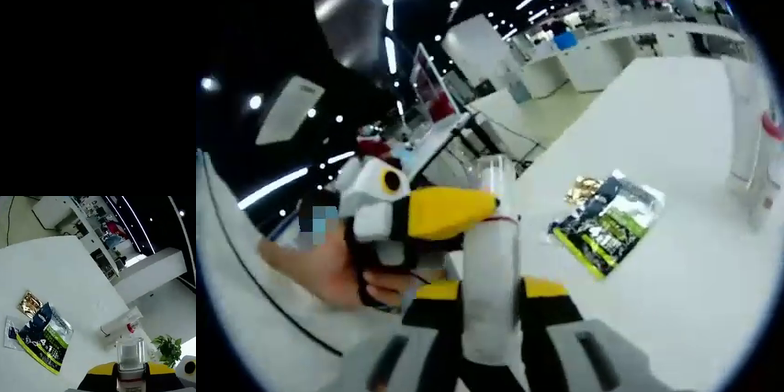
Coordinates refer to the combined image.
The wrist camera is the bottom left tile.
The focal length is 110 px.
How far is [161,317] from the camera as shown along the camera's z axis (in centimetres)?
265.1

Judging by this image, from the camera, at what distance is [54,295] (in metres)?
0.342

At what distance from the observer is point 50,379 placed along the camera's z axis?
166 mm

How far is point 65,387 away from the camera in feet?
0.580

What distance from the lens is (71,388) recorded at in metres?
0.185

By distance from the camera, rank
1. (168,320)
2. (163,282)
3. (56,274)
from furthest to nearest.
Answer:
(163,282) → (168,320) → (56,274)

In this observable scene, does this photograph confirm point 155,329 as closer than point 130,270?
Yes

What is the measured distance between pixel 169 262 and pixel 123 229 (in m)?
3.751

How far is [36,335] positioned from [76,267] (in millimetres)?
452

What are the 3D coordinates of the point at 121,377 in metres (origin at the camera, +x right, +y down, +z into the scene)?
(0.018, 0.080, 0.087)

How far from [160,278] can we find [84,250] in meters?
2.453

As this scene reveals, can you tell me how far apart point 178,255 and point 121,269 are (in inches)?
79.07

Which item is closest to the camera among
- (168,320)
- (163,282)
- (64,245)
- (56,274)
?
(56,274)

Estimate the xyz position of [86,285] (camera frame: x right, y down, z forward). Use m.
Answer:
(-0.060, -0.044, 0.605)

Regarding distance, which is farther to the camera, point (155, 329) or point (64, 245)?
point (155, 329)

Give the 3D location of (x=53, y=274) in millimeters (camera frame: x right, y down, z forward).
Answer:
(-165, -71, 386)

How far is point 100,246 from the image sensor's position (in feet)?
8.048

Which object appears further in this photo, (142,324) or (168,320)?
(142,324)

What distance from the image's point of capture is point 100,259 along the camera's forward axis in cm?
341.7

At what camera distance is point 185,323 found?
207.6cm

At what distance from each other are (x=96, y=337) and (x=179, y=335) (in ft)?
8.402

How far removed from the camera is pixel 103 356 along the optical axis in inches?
14.29

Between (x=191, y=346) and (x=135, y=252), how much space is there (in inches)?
186.36
